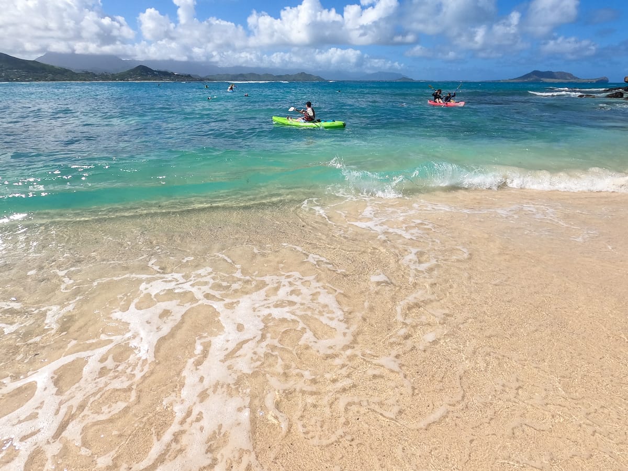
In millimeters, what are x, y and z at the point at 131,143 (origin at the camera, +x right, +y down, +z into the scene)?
(-9227, -4673, 16484)

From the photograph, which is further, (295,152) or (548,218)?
(295,152)

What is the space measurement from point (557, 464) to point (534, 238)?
211 inches

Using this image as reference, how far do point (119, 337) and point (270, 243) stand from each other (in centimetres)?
333

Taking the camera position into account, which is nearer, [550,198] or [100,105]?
[550,198]

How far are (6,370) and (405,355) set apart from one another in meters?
4.95

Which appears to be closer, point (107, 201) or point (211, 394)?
point (211, 394)

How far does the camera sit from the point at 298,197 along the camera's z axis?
9.91 metres

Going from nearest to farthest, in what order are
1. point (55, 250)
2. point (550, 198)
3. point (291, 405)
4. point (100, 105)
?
point (291, 405)
point (55, 250)
point (550, 198)
point (100, 105)

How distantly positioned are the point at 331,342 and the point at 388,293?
1.45 meters

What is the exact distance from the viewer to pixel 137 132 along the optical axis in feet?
62.8

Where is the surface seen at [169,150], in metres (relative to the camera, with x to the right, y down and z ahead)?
(-6.72, -3.95, 15.13)

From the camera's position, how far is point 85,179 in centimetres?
1122

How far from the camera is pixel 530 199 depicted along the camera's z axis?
9.77m

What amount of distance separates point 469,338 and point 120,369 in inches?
178

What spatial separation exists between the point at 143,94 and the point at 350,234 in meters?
60.2

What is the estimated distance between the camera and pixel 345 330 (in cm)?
460

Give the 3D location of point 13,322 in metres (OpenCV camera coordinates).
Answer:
(-4.40, 1.27, 4.77)

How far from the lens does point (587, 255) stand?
6.41m

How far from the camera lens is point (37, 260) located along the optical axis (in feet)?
20.7

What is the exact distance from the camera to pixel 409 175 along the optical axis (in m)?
11.9

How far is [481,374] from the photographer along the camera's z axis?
12.6 feet

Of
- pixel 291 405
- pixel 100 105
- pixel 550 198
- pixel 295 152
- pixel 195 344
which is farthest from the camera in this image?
pixel 100 105
